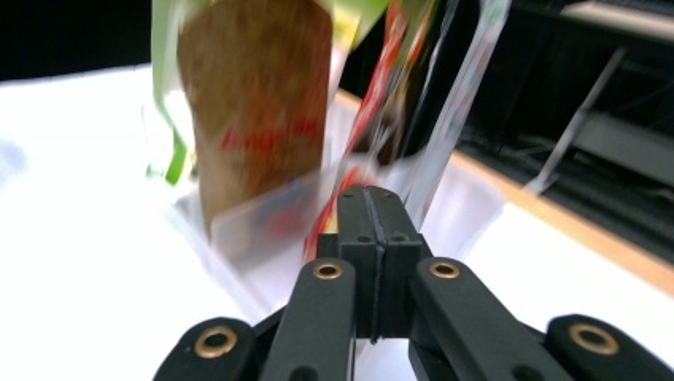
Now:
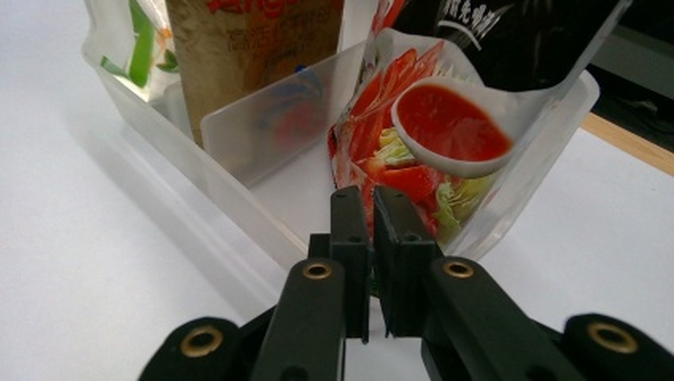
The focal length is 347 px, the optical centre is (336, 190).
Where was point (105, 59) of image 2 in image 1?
[150, 165]
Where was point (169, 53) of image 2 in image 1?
[193, 169]
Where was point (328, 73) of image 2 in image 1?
[314, 182]
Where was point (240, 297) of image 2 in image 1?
hidden
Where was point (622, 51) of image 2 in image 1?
[629, 145]
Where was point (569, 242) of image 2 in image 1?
hidden
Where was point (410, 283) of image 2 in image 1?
on the gripper
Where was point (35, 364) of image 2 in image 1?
out of view
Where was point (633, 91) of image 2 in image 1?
[650, 181]
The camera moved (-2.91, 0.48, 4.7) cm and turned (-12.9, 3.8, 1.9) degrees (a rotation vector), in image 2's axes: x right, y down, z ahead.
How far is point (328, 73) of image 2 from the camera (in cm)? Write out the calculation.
Match in image 1: (314, 182)
Lens distortion: small
Without the rotation = (314, 182) rotated by (12.9, -3.8, -1.9) degrees = (288, 103)
Parallax in x = 288 - 328 = -40 px
Pixels from centre = 288 - 336 = -48 px
Depth = (focal length * move right - pixels from centre * move ahead) / parallax = (347 * (-2.91) - (-48) * 4.7) / (-40) = (-1009.77 - (-225.6)) / (-40) = -784.17 / (-40) = 19.6 cm
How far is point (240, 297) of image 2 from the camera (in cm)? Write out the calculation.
Match in image 1: hidden, so can't triangulate
Depth by eye ~ 16.4 cm
